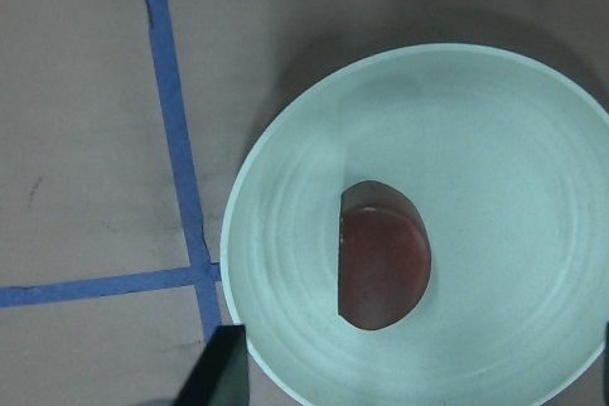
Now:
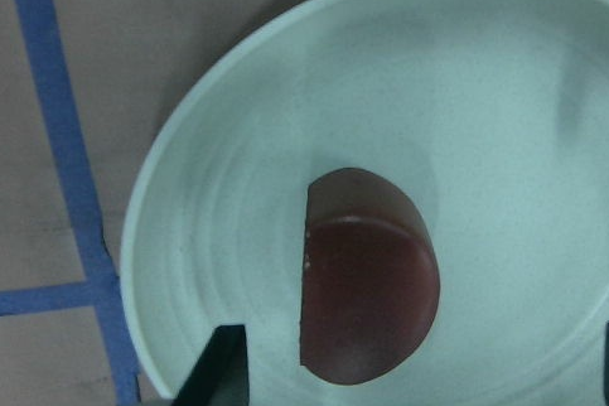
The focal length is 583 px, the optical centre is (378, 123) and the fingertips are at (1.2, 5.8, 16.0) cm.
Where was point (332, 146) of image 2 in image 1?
[357, 167]
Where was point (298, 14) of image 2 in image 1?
[332, 78]
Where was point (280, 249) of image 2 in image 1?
[323, 241]
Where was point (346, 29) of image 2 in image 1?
[363, 88]
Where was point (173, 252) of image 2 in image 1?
[251, 242]
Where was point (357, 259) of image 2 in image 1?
[374, 236]
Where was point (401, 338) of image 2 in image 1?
[406, 295]
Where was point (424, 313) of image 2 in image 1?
[421, 278]
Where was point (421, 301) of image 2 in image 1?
[419, 270]
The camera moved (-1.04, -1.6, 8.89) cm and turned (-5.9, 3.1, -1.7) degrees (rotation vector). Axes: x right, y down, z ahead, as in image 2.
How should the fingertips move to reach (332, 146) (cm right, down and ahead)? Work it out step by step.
In image 1: (357, 167)
Lens distortion: small
Corrected for the turn = (357, 167) rotated by (5.9, -3.1, 1.7) degrees = (325, 106)
Parallax in y = 106 - 146 = -40 px
Pixels from centre = 106 - 123 = -17 px
Depth = (focal length * move down - pixels from centre * move ahead) / parallax = (583 * (-1.6) - (-17) * 8.89) / (-40) = (-932.8 - (-151.13)) / (-40) = -781.67 / (-40) = 19.5 cm
Right of the camera = (x - centre x) * depth / focal length = (332 - 378) * 19.5 / 583 = -1.5 cm
Down from the camera = (y - centre y) * depth / focal length = (146 - 123) * 19.5 / 583 = 0.8 cm
From the fingertips = (right, down, depth) - fingertips = (-1.5, 0.8, 19.5) - (1.2, 5.8, 16.0) = (-2.7, -5.0, 3.5) cm
Between the fingers? no
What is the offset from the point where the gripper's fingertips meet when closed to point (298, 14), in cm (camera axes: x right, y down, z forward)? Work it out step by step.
In image 1: (332, 78)
Lens distortion: small
Corrected for the turn = (332, 78) rotated by (5.9, -3.1, 1.7) degrees = (302, 15)
Parallax in x = 302 - 298 = 4 px, too small to triangulate
Depth ~ 15.1 cm
Right of the camera = (x - centre x) * depth / focal length = (298 - 378) * 15.1 / 583 = -2.1 cm
Down from the camera = (y - centre y) * depth / focal length = (14 - 123) * 15.1 / 583 = -2.8 cm
From the fingertips = (right, down, depth) - fingertips = (-2.1, -2.8, 15.1) - (1.2, 5.8, 16.0) = (-3.3, -8.6, -0.9) cm
Between the fingers? no
